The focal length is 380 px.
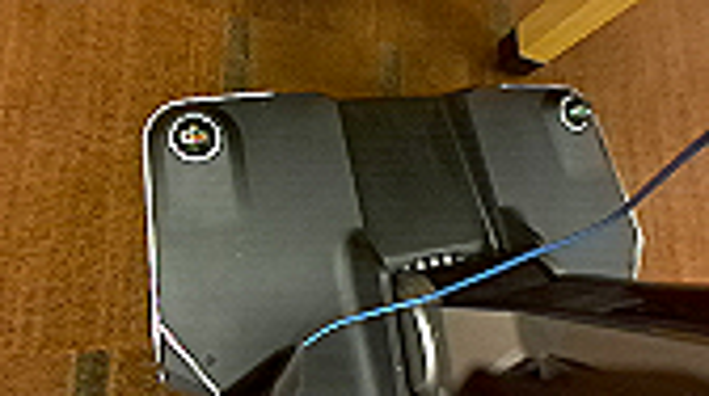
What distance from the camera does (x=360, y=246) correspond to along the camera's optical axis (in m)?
0.44

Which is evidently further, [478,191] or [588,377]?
[478,191]

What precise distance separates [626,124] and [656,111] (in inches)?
4.90

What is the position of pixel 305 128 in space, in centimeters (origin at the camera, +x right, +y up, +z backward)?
(-5.9, 8.6, -46.9)

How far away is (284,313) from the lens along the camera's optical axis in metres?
0.41

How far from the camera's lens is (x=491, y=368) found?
0.29 m

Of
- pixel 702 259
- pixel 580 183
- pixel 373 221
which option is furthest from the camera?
pixel 702 259

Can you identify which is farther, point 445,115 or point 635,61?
point 635,61

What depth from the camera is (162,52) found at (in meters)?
0.71

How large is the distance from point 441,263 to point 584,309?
0.774ft

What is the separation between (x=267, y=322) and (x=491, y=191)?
0.33m

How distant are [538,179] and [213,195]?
43.3cm

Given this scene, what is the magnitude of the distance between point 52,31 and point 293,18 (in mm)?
431

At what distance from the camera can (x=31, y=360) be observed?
591 mm

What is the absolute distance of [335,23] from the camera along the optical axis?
83.1cm

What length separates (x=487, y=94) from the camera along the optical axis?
0.56m

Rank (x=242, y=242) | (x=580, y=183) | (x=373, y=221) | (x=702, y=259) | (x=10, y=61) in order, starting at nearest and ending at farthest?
(x=242, y=242), (x=373, y=221), (x=580, y=183), (x=10, y=61), (x=702, y=259)

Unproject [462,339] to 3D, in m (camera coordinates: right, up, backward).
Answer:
(0.093, -0.121, -0.329)

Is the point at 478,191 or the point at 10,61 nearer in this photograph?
the point at 478,191

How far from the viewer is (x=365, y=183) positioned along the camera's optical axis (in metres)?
0.50

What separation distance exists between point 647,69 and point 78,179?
1.42 m

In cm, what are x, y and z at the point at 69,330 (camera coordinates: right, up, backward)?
(-45.4, -21.2, -60.9)

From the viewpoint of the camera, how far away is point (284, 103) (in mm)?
472
